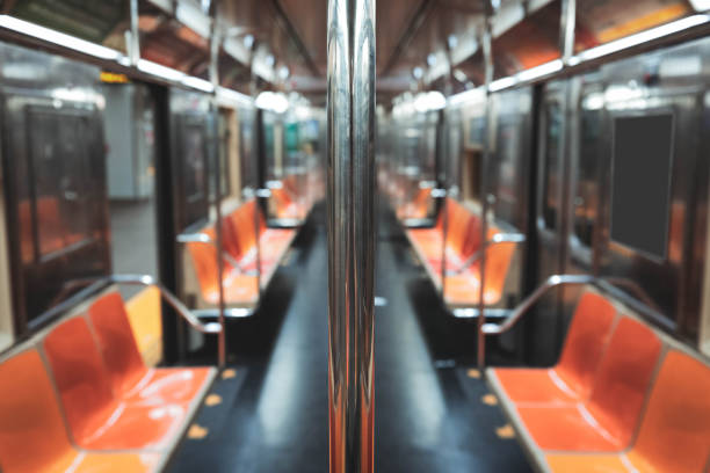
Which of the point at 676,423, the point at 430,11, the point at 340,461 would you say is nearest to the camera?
the point at 340,461

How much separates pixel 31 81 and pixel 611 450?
2974mm

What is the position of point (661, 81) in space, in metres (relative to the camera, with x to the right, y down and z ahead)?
(1.34, -0.67, 2.61)

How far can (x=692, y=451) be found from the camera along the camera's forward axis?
2.05m

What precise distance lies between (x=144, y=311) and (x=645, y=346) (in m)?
4.52

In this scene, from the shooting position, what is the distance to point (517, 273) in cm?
464

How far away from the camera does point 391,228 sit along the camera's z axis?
37.8ft

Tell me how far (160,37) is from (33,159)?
95 centimetres

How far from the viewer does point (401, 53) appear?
6750mm

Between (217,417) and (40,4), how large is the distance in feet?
8.16

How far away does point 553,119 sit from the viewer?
3.99m

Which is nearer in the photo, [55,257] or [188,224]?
[55,257]

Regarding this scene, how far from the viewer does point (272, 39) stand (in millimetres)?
5457

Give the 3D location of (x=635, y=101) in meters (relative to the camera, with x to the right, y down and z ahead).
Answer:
(1.35, -0.65, 2.87)

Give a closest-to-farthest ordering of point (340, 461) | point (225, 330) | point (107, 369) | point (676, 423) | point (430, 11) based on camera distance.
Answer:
point (340, 461) → point (676, 423) → point (107, 369) → point (430, 11) → point (225, 330)

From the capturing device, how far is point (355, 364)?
3.00ft

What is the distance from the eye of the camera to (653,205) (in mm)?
2719

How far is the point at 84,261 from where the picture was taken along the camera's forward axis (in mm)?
3242

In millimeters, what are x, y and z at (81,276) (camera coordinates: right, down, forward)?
(-1471, 216, 3223)

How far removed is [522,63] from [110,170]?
1283 centimetres

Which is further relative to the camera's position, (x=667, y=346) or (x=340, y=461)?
(x=667, y=346)

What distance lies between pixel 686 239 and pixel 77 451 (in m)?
2.63

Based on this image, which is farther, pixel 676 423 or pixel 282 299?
pixel 282 299
